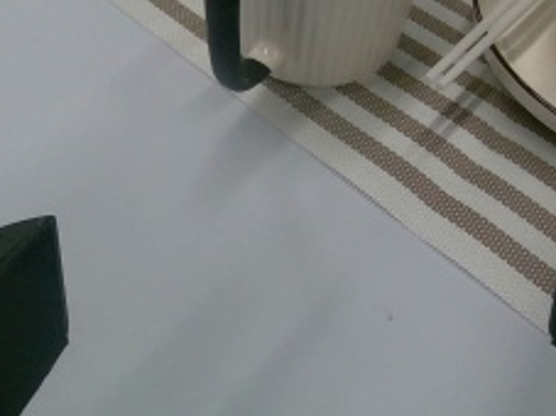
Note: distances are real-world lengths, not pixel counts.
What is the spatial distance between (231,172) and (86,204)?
0.202 feet

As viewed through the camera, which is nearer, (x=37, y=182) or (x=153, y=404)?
(x=153, y=404)

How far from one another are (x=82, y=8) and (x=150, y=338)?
0.614 feet

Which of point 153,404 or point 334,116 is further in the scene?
point 334,116

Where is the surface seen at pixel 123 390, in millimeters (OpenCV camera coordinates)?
(-53, 63, 180)

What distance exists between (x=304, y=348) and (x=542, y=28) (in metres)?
0.207

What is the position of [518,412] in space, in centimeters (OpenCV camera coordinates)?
(8.2, 7.0, 18.5)

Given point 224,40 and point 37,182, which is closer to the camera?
point 224,40

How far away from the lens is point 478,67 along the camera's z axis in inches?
10.61

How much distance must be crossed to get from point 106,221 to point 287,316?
83 millimetres

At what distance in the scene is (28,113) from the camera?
240 millimetres

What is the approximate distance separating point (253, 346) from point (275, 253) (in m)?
0.038

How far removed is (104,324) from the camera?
0.629 ft

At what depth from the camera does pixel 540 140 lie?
247 mm

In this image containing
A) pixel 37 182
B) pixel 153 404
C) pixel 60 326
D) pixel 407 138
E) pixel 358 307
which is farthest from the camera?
pixel 407 138

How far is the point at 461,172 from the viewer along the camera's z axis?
0.771ft

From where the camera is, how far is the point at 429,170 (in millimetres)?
234

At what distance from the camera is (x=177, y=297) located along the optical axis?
19.9 cm

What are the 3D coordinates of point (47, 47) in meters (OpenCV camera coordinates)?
(-0.116, -0.081, 0.262)

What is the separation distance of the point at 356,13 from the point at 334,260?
9.9 centimetres

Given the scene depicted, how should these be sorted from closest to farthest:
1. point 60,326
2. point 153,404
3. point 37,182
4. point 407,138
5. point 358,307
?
point 60,326
point 153,404
point 358,307
point 37,182
point 407,138

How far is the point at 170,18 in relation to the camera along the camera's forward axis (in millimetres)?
276

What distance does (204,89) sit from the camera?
0.253 metres
